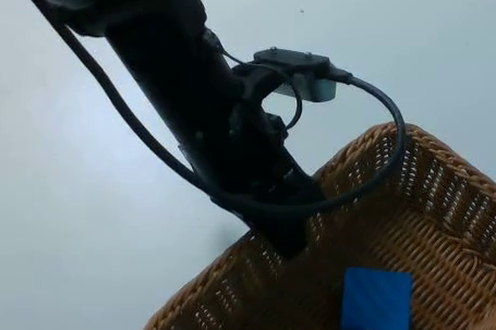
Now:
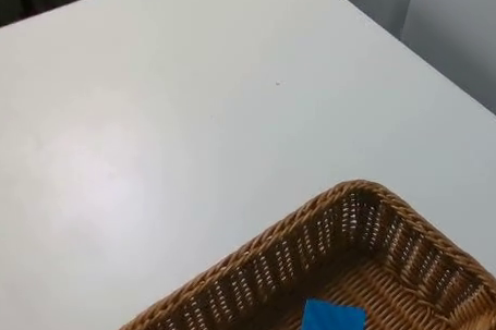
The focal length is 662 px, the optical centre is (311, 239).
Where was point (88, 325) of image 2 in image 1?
[117, 306]
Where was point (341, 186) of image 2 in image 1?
[372, 132]
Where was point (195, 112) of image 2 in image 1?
hidden
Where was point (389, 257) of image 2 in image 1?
[429, 203]
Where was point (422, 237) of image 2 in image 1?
[465, 183]
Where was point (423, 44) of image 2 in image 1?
out of view
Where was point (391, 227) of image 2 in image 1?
[430, 171]
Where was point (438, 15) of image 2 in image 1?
out of view
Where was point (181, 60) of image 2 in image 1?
out of view
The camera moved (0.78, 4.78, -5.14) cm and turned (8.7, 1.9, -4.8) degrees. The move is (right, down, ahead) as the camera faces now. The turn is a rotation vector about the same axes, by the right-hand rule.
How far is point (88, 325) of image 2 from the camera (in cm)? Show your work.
Same point in image 1: (117, 306)
Lens distortion: small
Corrected for the turn = (117, 306) rotated by (-8.7, -1.9, 4.8) degrees = (78, 393)
Shift in y = 393 - 325 = 68 px
Pixels from centre = 393 - 239 = 154 px
Depth = (focal length · move down - pixels from centre · move ahead) / shift = (662 · 4.78 - 154 · (-5.14)) / 68 = (3164.36 - (-791.56)) / 68 = 3955.92 / 68 = 58.2 cm
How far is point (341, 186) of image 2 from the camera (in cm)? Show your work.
Same point in image 1: (372, 132)
Lens distortion: small
Corrected for the turn = (372, 132) rotated by (-8.7, -1.9, 4.8) degrees = (354, 238)
Shift in y = 238 - 186 = 52 px
Pixels from centre = 238 - 239 = -1 px
Depth = (focal length · move down - pixels from centre · move ahead) / shift = (662 · 4.78 - (-1) · (-5.14)) / 52 = (3164.36 - 5.14) / 52 = 3159.22 / 52 = 60.8 cm
